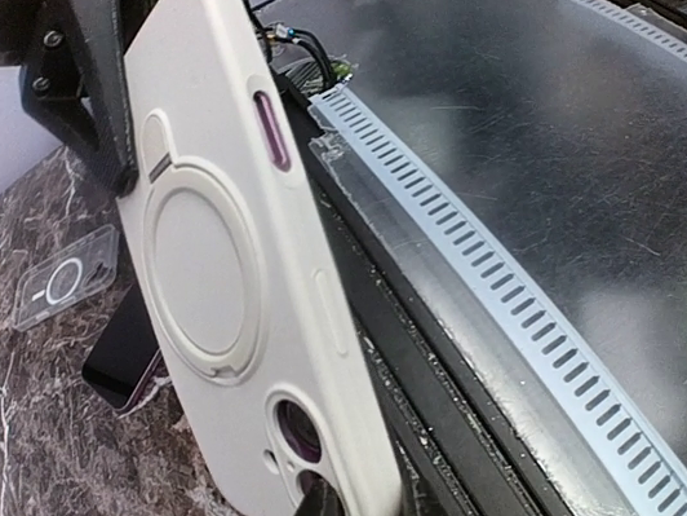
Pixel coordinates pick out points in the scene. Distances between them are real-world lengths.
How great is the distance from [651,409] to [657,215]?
14.6 cm

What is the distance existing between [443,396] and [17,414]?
378 mm

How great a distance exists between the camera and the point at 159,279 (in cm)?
12.4

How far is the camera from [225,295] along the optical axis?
0.335 ft

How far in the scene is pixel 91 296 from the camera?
1.218 feet

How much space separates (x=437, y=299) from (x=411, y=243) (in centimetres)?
4.8

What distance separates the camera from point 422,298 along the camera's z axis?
286mm

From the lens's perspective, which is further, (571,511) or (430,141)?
(430,141)

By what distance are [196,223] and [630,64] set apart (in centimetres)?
46.5

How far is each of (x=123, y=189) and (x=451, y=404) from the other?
0.207 meters

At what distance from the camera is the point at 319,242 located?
9.2 cm

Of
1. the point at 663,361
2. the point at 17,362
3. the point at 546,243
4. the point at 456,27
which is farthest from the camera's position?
the point at 456,27

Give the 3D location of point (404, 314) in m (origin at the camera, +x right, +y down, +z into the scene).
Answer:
(0.040, 0.037, 0.287)

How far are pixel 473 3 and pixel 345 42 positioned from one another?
0.176m

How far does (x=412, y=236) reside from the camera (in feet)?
1.030

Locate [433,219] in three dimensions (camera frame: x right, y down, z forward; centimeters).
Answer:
(6.5, -2.8, 31.7)

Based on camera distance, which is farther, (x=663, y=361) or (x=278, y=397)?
(x=663, y=361)

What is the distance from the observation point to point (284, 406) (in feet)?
0.325

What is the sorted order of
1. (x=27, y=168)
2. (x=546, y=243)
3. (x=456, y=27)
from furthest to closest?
1. (x=27, y=168)
2. (x=456, y=27)
3. (x=546, y=243)

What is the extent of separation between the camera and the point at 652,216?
26.9 centimetres

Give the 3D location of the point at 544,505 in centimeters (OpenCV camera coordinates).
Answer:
(10.7, 13.3, 19.6)

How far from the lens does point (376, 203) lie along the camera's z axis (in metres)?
0.339

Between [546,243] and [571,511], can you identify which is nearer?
[571,511]
